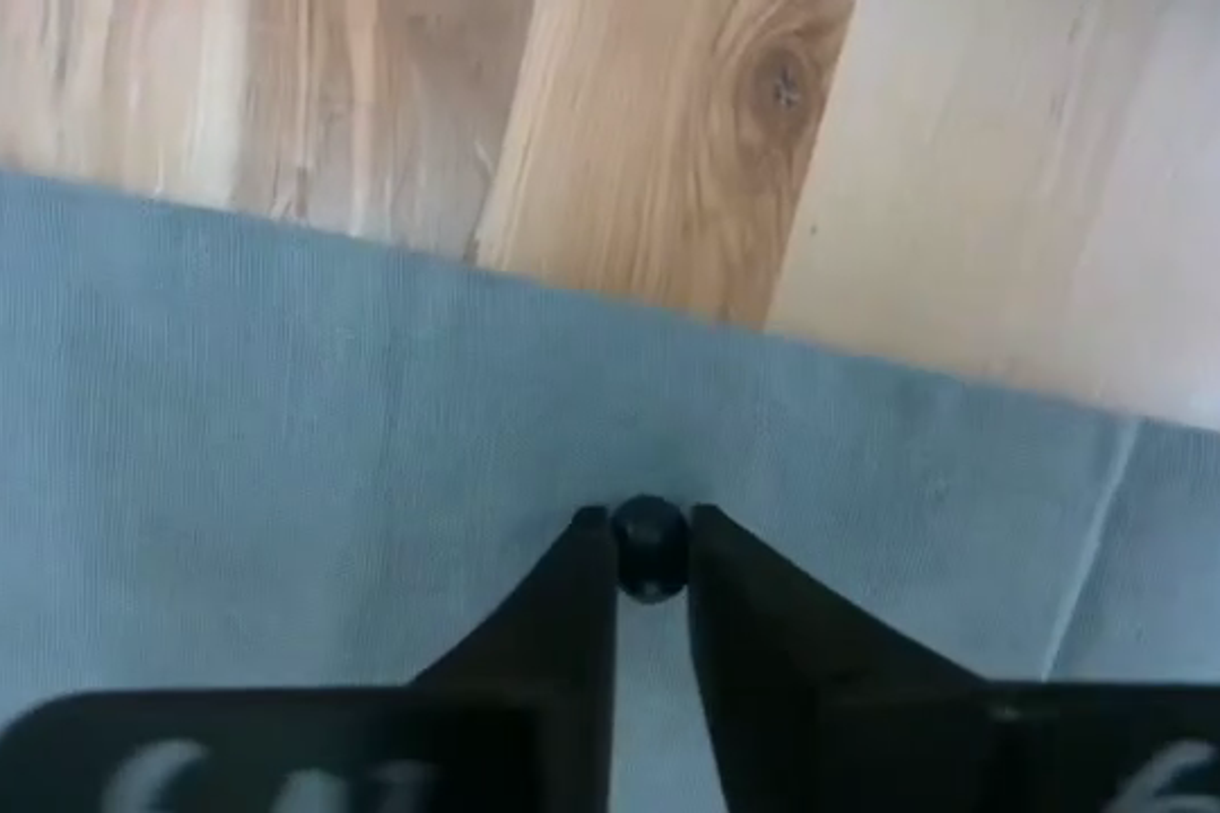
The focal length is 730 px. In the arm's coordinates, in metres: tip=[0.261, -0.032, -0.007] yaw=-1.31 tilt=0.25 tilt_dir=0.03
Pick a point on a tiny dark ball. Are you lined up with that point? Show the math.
Tiny dark ball: at (645, 543)
Going straight down, the gripper lands at: (646, 541)
Offset right in the image ≈ -0.001 m
Offset up in the image ≈ 0.001 m
Image right, in the arm's axes = (cos(yaw), sin(yaw)) = (cos(-1.31), sin(-1.31)) = (0.258, -0.966)
Image up, in the arm's axes = (-sin(yaw), cos(yaw)) = (0.966, 0.258)
Move = offset right × image right + offset up × image up = -0.001 × (0.258, -0.966) + 0.001 × (0.966, 0.258) = (0.001, 0.001) m
Goal = tip + move = (0.261, -0.032) + (0.001, 0.001) = (0.262, -0.031) m
Length of the move = √(0.001² + 0.001²) = 0.001 m
Lined up (within 0.02 m)? 0.001 < 0.02, so yes
